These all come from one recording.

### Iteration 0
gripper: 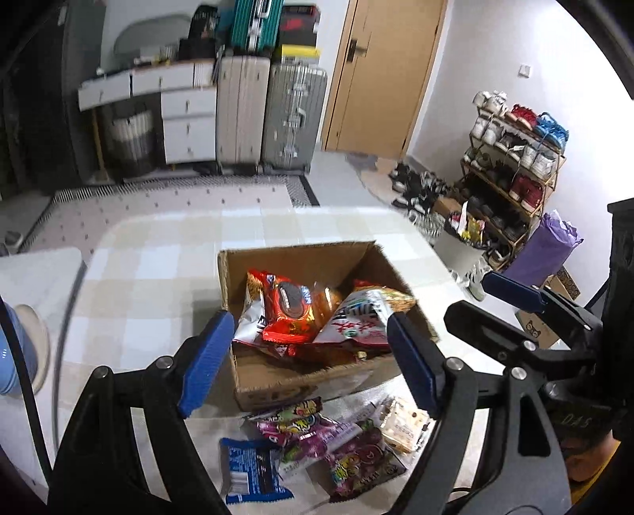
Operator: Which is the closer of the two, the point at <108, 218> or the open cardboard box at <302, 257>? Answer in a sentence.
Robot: It's the open cardboard box at <302, 257>.
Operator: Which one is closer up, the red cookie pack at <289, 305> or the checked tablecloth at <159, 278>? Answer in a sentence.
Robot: The red cookie pack is closer.
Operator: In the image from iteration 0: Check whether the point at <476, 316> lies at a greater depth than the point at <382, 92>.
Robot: no

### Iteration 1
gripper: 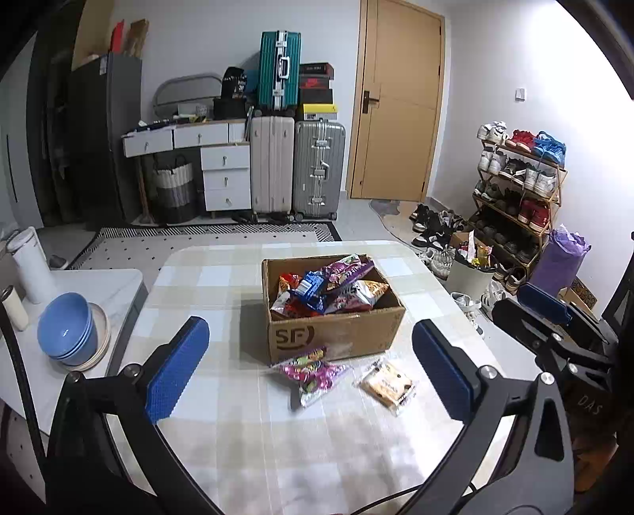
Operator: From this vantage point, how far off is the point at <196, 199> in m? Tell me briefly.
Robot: About 2.09 m from the camera.
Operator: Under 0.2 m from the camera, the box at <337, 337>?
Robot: no
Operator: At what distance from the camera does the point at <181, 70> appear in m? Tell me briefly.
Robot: About 1.68 m from the camera.
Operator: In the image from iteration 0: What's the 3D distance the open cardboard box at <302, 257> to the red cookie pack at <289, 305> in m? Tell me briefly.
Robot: Estimated: 0.08 m.
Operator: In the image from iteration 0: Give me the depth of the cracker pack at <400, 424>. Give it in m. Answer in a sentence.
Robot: It's roughly 0.24 m from the lens.
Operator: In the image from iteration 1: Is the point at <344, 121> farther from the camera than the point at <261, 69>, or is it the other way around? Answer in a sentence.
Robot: The point at <344, 121> is deeper.
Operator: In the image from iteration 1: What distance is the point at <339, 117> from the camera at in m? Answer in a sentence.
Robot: It's about 2.25 m away.
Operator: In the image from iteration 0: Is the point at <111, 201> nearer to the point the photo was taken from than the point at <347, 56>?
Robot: yes
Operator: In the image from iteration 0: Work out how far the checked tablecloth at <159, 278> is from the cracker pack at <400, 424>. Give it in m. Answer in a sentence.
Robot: The distance is about 0.45 m.
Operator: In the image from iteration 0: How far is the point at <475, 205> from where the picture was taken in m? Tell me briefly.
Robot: Estimated at 1.59 m.
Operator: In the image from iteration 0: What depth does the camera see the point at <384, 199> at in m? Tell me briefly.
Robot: Around 1.97 m.
